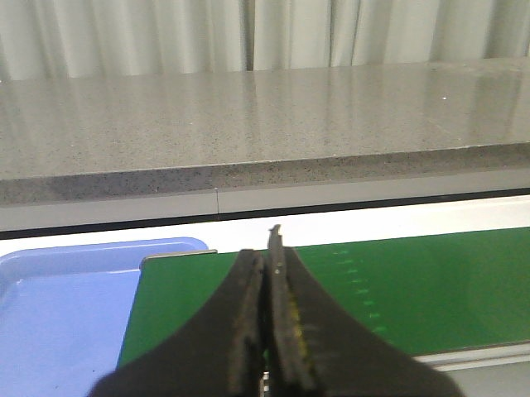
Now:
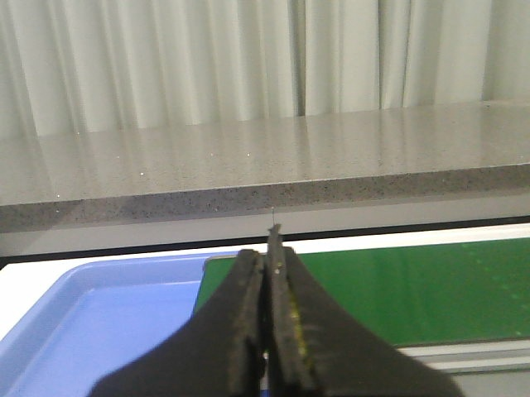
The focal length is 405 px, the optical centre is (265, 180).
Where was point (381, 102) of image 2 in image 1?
[331, 58]
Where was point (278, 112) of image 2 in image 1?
[225, 65]
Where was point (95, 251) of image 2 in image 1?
[24, 232]
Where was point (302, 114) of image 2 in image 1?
[250, 68]
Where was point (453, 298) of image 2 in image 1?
[384, 306]
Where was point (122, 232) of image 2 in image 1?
[53, 213]
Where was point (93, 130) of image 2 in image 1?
[18, 78]
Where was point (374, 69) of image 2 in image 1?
[326, 24]
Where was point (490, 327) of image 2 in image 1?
[416, 341]
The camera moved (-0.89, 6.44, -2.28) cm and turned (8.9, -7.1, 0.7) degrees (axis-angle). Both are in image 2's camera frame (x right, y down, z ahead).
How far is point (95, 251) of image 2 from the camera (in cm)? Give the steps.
Match in image 1: (24, 232)
Lens distortion: small
Corrected for the turn = (24, 232) rotated by (-8.9, 7.1, -0.7) degrees = (82, 295)
Disparity in y = 295 − 251 = 44 px
Pixels from centre = 295 − 180 = 115 px
Depth = (focal length × move down − pixels from centre × move ahead) / disparity = (405 × 6.44 − 115 × (-2.28)) / 44 = (2608.2 − (-262.2)) / 44 = 2870.4 / 44 = 65.2 cm
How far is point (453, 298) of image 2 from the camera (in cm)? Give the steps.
Match in image 1: (384, 306)
Lens distortion: small
Corrected for the turn = (384, 306) rotated by (-8.9, 7.1, -0.7) degrees = (453, 385)
Disparity in y = 385 − 298 = 87 px
Pixels from centre = 385 − 180 = 205 px
Depth = (focal length × move down − pixels from centre × move ahead) / disparity = (405 × 6.44 − 205 × (-2.28)) / 87 = (2608.2 − (-467.4)) / 87 = 3075.6 / 87 = 35.4 cm
